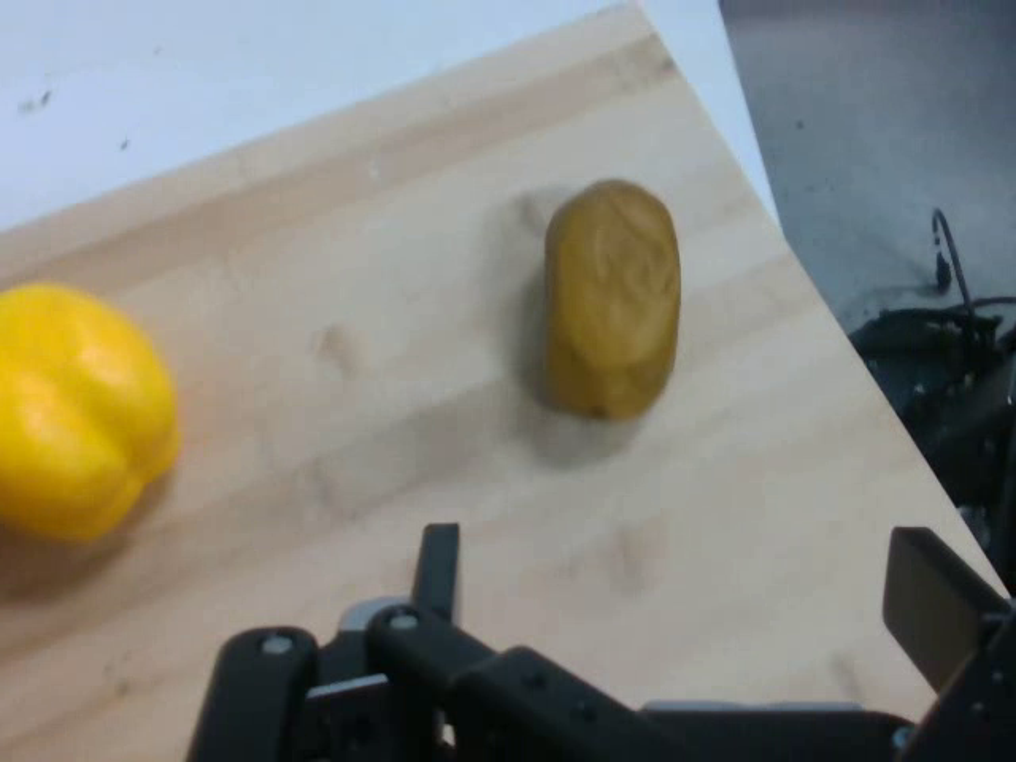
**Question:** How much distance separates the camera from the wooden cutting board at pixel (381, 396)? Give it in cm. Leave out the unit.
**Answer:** 37

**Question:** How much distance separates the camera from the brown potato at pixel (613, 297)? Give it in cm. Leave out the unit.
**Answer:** 33

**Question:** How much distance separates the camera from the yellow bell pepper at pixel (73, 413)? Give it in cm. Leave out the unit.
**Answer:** 29

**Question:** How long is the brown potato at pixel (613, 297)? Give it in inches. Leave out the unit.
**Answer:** 3

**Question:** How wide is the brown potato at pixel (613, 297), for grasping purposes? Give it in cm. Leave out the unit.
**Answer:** 5

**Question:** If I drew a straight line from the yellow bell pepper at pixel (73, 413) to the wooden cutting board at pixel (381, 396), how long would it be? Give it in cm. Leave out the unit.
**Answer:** 11

